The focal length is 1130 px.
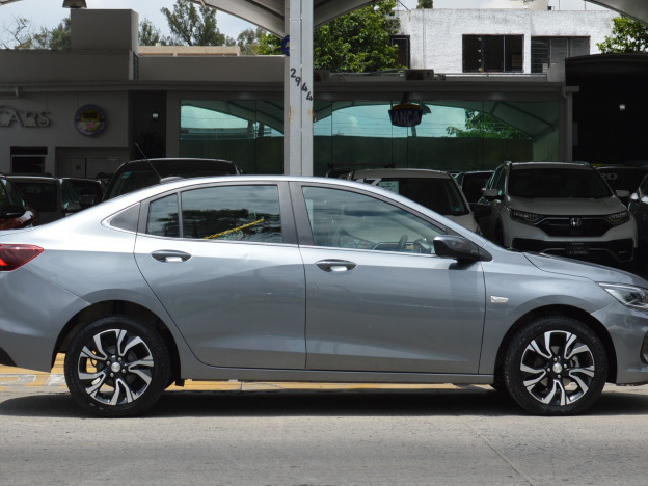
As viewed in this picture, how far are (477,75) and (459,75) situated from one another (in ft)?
26.7

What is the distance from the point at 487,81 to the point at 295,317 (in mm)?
24206

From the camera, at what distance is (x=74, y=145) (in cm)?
3344

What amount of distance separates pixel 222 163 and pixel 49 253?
7806mm

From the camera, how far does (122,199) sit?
290 inches

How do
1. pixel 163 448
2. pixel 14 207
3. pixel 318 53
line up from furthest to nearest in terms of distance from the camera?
pixel 318 53 → pixel 14 207 → pixel 163 448

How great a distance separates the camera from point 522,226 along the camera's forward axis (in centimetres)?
1710

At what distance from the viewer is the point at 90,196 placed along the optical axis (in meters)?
12.3

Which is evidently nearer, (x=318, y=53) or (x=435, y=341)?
(x=435, y=341)

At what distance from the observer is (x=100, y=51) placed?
3610cm

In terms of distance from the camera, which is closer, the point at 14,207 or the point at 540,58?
the point at 14,207

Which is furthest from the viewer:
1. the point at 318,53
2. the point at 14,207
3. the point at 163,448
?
the point at 318,53

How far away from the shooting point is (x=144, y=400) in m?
7.14

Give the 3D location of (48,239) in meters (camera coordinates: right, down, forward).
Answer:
(-1.76, -0.02, 7.20)

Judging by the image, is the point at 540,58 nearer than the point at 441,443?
No

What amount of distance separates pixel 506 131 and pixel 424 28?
1307 inches

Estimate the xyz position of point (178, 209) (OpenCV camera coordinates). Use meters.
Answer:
(-0.95, -0.22, 7.31)

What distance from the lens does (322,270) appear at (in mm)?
7094

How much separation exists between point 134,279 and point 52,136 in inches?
1073

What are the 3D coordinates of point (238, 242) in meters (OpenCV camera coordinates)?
(-0.55, 0.00, 7.19)

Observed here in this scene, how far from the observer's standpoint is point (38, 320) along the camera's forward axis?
7.10m

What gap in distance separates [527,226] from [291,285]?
10541 mm

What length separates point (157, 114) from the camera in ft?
115
